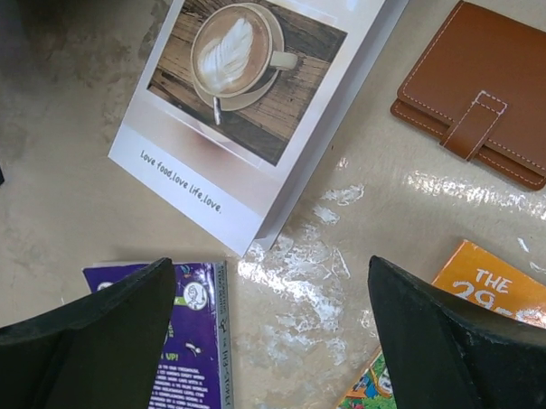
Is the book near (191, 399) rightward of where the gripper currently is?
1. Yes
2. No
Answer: 2
